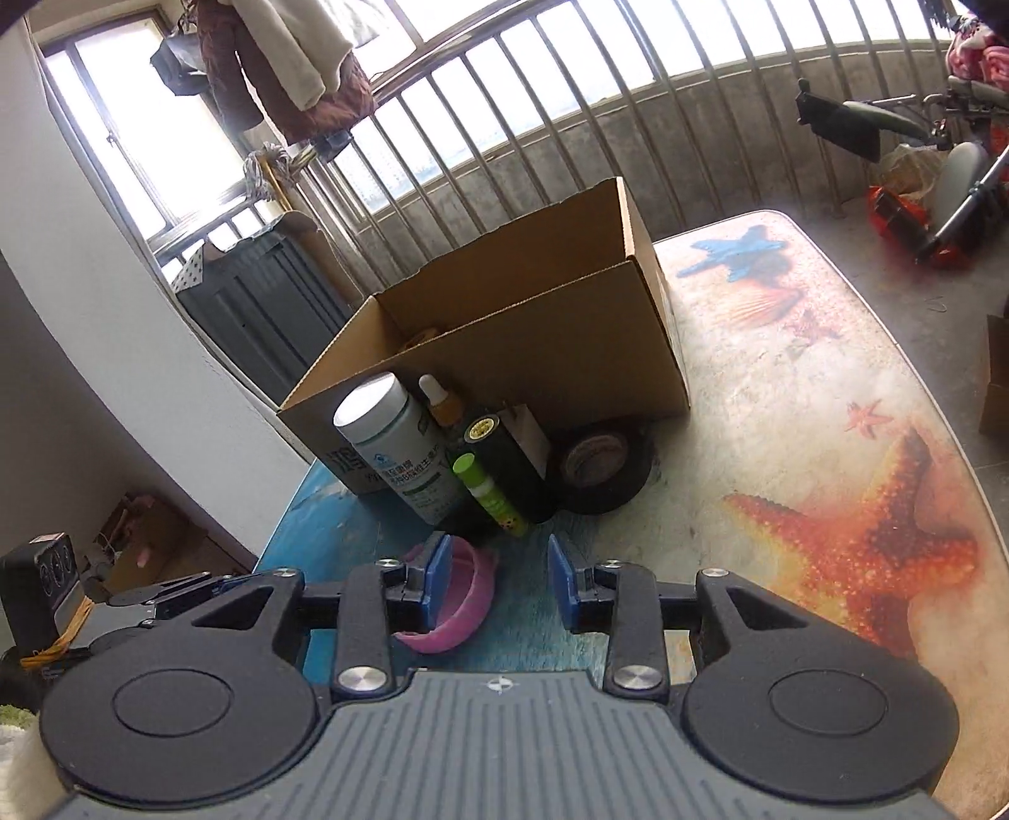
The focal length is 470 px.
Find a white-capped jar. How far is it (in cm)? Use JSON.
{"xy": [386, 425], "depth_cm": 29.7}
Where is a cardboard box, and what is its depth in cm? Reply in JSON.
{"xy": [552, 314], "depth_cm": 26.1}
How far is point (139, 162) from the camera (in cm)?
129.7
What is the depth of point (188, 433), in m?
0.892
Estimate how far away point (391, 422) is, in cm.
29.9
